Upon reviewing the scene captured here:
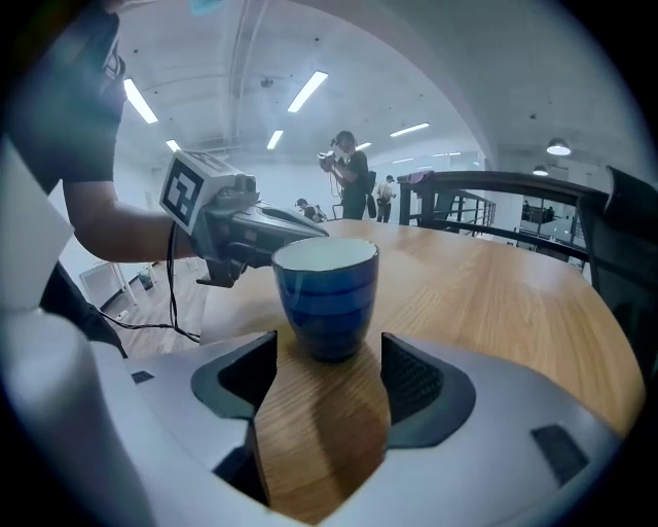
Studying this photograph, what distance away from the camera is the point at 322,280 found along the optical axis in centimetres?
9.3

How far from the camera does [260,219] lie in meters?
0.15

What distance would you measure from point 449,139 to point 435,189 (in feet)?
17.16

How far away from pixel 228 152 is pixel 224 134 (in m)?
0.92

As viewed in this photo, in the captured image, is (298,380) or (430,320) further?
(430,320)

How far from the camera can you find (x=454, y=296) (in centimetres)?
18.8

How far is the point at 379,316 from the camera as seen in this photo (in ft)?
0.58

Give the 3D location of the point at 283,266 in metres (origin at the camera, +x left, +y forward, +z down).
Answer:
(0.030, 0.100, 0.004)

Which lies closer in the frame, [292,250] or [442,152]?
[292,250]

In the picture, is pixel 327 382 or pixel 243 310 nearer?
pixel 327 382

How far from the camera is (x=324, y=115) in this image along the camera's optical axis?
340.2 cm

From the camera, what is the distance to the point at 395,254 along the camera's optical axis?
1.203 feet

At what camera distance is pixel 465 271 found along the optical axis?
9.90 inches

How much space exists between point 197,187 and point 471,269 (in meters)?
0.45

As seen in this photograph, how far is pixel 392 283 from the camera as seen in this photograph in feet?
0.80

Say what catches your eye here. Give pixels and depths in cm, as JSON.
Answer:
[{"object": "cup", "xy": [325, 299], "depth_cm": 9.7}]

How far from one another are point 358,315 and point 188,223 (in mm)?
181

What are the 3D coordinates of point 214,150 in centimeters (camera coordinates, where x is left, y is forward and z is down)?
(362.5, 360.0, -342.8)
